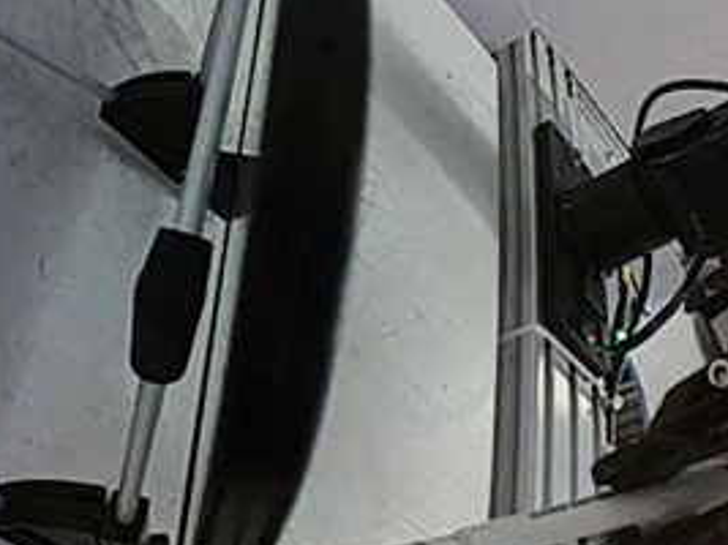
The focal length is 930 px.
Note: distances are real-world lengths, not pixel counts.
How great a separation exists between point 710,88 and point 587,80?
4.21 inches

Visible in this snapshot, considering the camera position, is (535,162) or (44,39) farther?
(535,162)

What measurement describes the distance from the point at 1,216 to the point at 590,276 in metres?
0.43

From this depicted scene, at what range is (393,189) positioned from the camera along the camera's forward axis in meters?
0.49

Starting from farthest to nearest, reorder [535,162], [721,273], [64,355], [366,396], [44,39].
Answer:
[535,162] → [366,396] → [44,39] → [64,355] → [721,273]

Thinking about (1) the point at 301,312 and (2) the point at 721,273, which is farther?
(2) the point at 721,273

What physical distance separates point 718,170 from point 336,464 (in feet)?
1.00

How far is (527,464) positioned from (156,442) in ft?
0.79

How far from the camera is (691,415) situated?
0.14 meters

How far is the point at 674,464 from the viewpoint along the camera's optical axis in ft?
0.46

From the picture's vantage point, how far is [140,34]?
1.189 ft

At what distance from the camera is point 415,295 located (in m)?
0.46

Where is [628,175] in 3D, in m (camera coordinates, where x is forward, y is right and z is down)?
(0.577, 0.169, -0.057)

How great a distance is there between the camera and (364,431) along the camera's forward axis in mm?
386

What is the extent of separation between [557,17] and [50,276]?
541 millimetres

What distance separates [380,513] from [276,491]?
13.02 inches

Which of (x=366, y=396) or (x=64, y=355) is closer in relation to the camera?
(x=64, y=355)

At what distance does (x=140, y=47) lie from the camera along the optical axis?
0.36m

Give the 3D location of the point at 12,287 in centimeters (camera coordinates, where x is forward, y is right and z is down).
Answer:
(26.6, -10.5, 0.6)

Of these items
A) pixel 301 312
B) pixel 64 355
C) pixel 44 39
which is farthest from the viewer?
pixel 44 39

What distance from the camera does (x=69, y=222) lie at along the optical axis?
29.5cm

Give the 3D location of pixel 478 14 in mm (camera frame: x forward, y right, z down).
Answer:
(712, 94, -200)

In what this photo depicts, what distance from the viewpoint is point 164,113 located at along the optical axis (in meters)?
0.33
